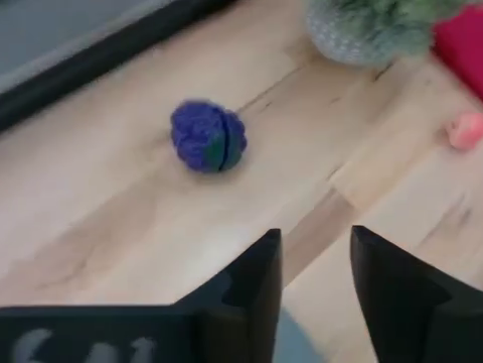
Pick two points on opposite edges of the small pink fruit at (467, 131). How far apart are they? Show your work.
Actual size: about 2.5 cm
Opposite edges: (455, 119), (478, 142)
Apparent size = sqrt((478 - 455)^2 + (142 - 119)^2) = 33 px
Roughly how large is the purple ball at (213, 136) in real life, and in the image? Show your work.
Actual size: about 5.0 cm
Opposite edges: (171, 136), (245, 136)
Apparent size = 245 - 171 = 74 px
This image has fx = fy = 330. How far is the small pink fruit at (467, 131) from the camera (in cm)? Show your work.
Depth = focal length * actual size / apparent size = 330 * 2.5 / 33 = 25.0 cm
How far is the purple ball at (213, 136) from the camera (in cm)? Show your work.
Depth = focal length * actual size / apparent size = 330 * 5.0 / 74 = 22.3 cm
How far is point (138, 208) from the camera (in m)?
0.24
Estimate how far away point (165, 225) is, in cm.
23.4
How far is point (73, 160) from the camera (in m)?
0.24
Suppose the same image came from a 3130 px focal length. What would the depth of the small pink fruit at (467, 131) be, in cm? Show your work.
Depth = focal length * actual size / apparent size = 3130 * 2.5 / 33 = 237.1 cm
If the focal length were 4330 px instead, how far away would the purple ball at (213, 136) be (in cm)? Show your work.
Depth = focal length * actual size / apparent size = 4330 * 5.0 / 74 = 292.6 cm
